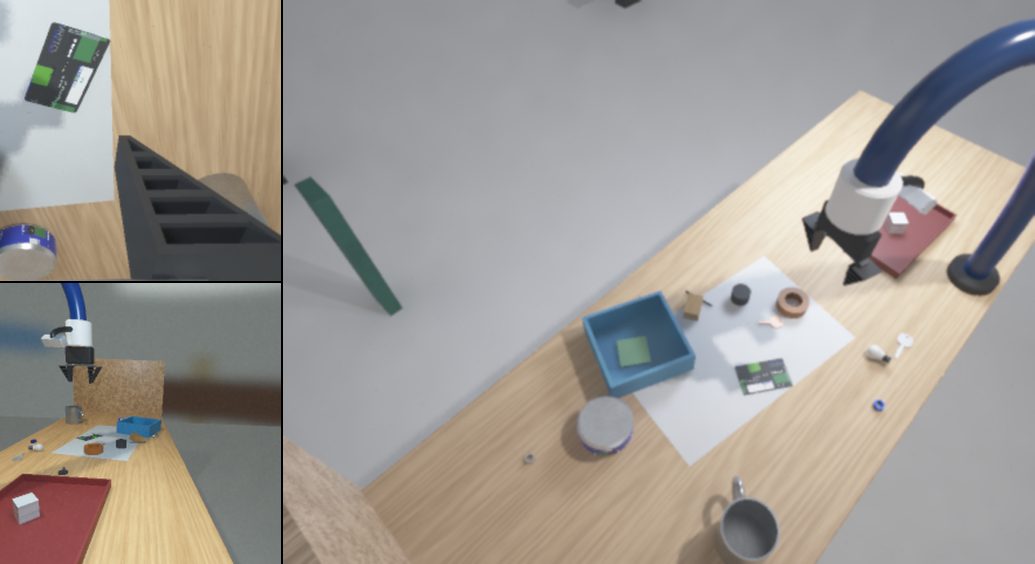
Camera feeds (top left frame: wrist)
[request] Tell me how far into the scene the card near (66, 67) sits, measured from the camera. Tell me briefly.
[reply] The camera is 0.334 m from the card near (66, 67).
[request] From this vantage point, how far off is the spot at (117, 228)? Tell me briefly.
[reply] Looks like 0.518 m.
[request] Report the depth value at the spot at (74, 272). Tell me briefly.
[reply] Approximately 0.575 m.
